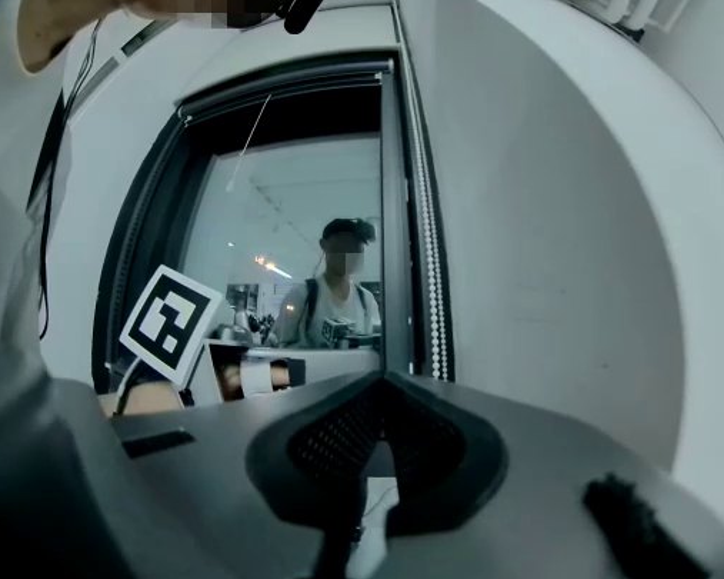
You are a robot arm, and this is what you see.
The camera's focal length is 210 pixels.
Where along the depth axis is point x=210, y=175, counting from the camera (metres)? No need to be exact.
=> 0.62 m.
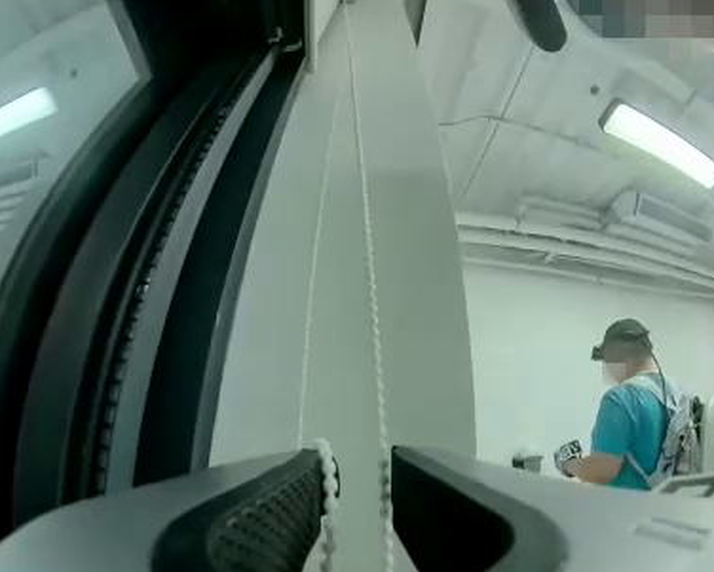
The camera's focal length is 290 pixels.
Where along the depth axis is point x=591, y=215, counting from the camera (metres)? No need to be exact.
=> 1.89 m.
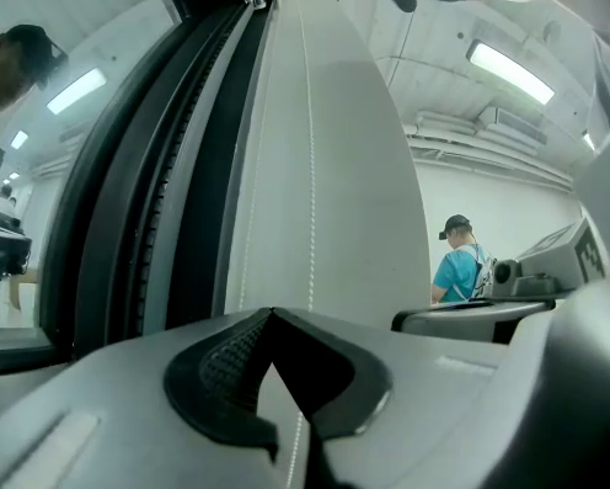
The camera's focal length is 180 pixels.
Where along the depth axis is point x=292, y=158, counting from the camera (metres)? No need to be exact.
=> 0.22 m.
